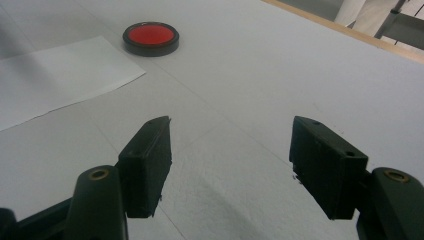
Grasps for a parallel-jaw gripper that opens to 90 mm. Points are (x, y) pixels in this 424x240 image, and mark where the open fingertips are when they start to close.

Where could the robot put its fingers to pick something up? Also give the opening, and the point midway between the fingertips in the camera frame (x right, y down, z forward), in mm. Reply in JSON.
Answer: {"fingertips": [[114, 42], [187, 40]], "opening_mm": 90, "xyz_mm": [-76, -100, 276]}

